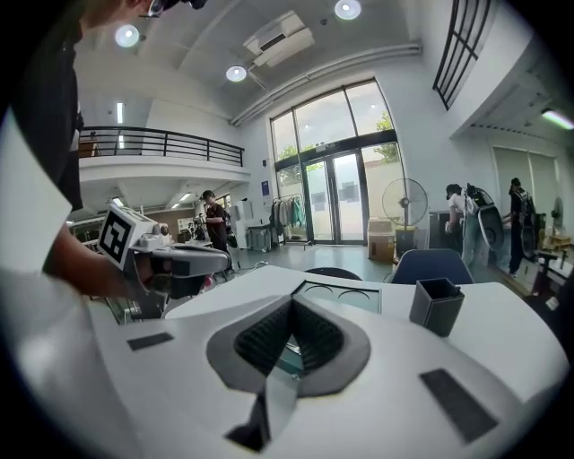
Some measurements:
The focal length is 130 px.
Q: I want the depth gap: how far behind the surface at (362,180) is the surface at (188,189)? Roughly is fine. Use a full sentence.
A: Relative to the surface at (362,180), the surface at (188,189) is further back by 1.4 metres.
Q: Guess how far the box lid @ (345,295) is from the lens. Roughly is fine. Use a full sentence.
A: Relative to the camera, the box lid @ (345,295) sits at a depth of 0.3 metres.
Q: Please verify whether the lens is less than 2.5 metres from the surface at (280,152). Write 1 for yes and 0 for no.
A: 0
Q: Estimate the camera's range to the surface at (276,188). Roughly is fine. Use a full sentence.
A: The surface at (276,188) has a depth from the camera of 4.5 metres.
Q: the depth at the surface at (365,238)? Roughly is fine. Use a full sentence.
A: The estimated depth of the surface at (365,238) from the camera is 3.3 metres.
Q: what is distance of the surface at (181,208) to the camera
Roughly is fine. Use a full sentence.
A: Measured from the camera, the surface at (181,208) is 5.5 metres away.
Q: The surface at (207,257) is less than 0.4 metres from camera, true? Write 1 for yes and 0 for no.
A: 1
